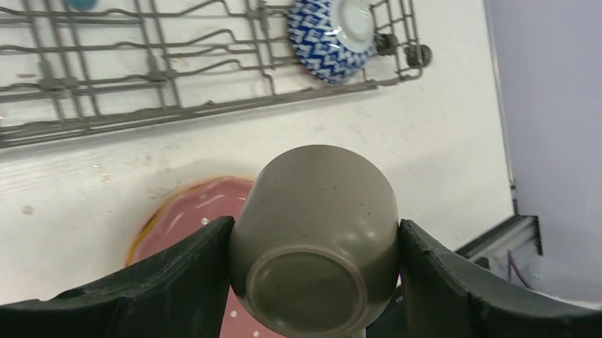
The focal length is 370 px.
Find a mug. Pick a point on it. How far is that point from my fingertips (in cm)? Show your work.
Where the fingertips would meet: at (316, 225), depth ≈ 14.9 cm
Mug: at (312, 251), depth ≈ 10.8 cm
Forward = object depth - fingertip depth = 10.8 - 14.9 = -4.1 cm
Right of the fingertips ≈ 0.0 cm
Down from the fingertips ≈ 0.3 cm
Straight-line distance = sqrt(forward^2 + right^2 + down^2) = sqrt((-4.1)^2 + 0.0^2 + 0.3^2) = 4.1 cm
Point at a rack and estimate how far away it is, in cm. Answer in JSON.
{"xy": [175, 55], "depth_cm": 36.5}
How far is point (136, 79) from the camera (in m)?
0.347
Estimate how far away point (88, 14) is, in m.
0.320
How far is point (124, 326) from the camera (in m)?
0.068
